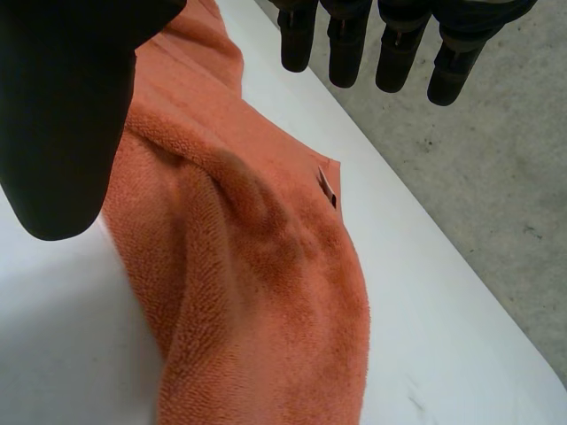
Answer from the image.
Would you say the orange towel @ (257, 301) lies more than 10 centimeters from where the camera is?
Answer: yes
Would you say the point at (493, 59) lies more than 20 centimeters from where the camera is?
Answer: yes
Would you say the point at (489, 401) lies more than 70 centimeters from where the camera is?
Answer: no
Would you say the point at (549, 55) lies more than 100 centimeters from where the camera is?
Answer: no
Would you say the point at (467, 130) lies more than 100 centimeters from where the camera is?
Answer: no
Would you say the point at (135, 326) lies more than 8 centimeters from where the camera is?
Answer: yes
